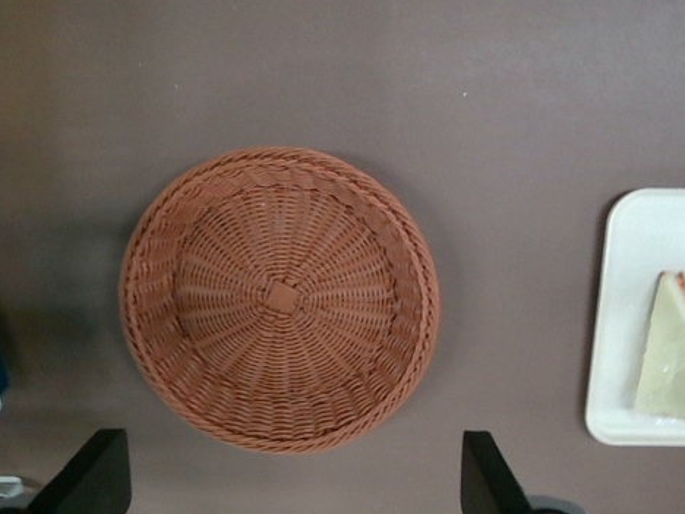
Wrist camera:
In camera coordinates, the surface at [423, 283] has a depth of 0.504 m.
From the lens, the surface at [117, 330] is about 0.588 m away.
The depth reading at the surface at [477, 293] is 0.565 m.
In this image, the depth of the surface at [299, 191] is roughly 0.531 m.
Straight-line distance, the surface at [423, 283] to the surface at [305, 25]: 0.256 m.
